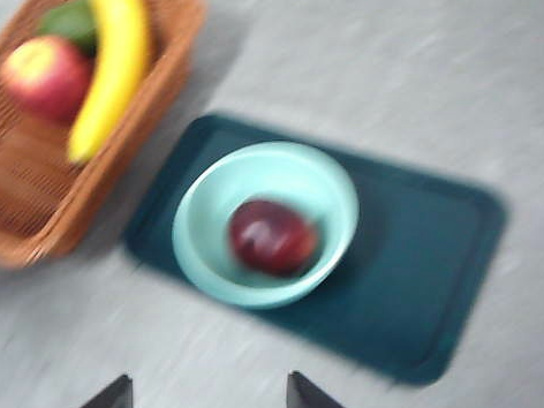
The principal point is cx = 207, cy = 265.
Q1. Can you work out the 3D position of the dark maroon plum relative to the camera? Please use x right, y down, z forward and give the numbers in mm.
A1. (45, -17, 349)

